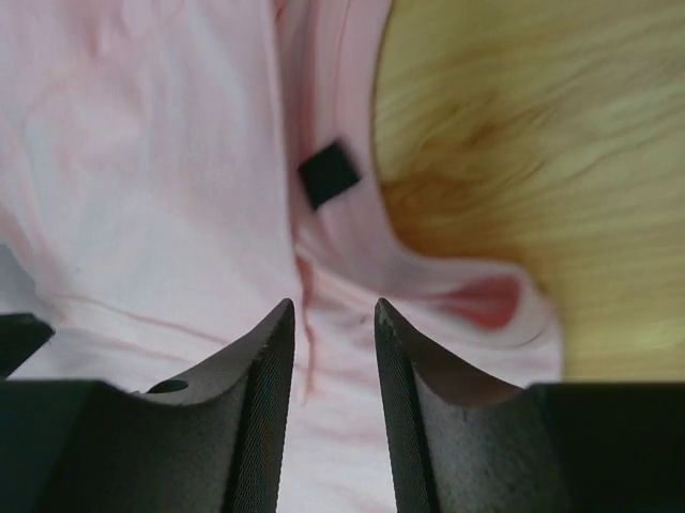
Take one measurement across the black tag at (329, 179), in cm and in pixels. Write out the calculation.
Actual span ≈ 1.6 cm
Opposite edges: (313, 155), (340, 194)
Span in pixels = √((340 − 313)² + (194 − 155)²) = 47 px
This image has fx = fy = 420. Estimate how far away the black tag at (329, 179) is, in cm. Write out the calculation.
Depth = focal length × actual span ÷ span in pixels = 420 × 1.6 ÷ 47 = 14.3 cm
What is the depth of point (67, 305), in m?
0.244
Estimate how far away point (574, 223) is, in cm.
12.6
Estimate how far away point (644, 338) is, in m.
0.136
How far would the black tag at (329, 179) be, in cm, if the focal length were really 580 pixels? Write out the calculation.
Depth = focal length × actual span ÷ span in pixels = 580 × 1.6 ÷ 47 = 19.7 cm
